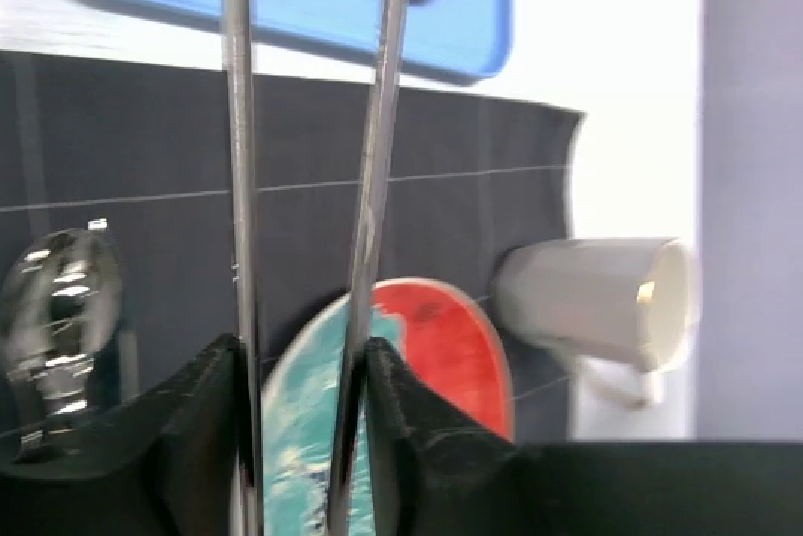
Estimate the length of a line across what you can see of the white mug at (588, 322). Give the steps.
True span ≈ 12.6 cm
Opposite edges: (502, 322), (697, 322)
Span in pixels = 697 − 502 = 195 px
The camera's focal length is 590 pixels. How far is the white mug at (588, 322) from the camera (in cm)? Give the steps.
Depth = focal length × true span ÷ span in pixels = 590 × 12.6 ÷ 195 = 38.1 cm
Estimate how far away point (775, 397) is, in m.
0.689
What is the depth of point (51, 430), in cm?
23.7
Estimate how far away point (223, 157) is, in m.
0.282
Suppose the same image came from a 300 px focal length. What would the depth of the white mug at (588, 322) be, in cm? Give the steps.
Depth = focal length × true span ÷ span in pixels = 300 × 12.6 ÷ 195 = 19.4 cm
